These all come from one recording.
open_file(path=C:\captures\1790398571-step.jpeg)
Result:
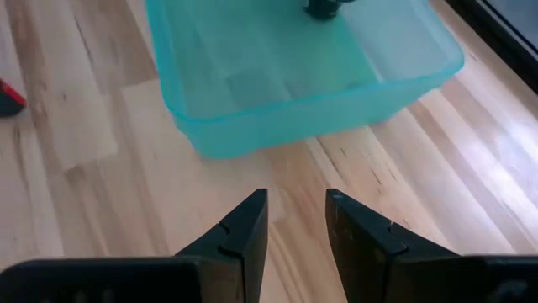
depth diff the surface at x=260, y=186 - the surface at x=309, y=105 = 3.1 centimeters
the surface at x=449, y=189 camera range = 21.0 centimeters
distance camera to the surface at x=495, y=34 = 28.5 centimeters
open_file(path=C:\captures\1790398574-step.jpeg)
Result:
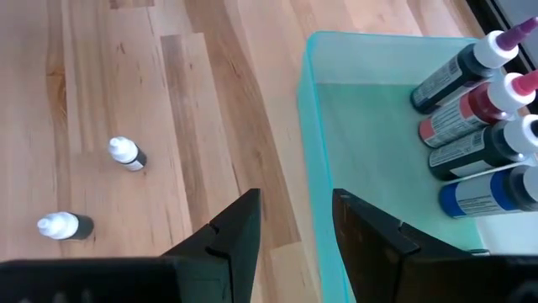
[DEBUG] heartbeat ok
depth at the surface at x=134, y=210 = 22.3 centimeters
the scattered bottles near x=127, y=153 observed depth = 20.3 centimeters
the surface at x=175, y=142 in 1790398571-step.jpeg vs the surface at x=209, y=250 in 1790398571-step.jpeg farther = The surface at x=175, y=142 in 1790398571-step.jpeg
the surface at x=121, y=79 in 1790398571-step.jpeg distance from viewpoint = 20.6 centimeters
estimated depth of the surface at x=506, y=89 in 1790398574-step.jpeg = 20.7 centimeters
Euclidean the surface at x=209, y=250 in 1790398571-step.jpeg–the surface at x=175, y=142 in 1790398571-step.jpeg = 14.6 centimeters
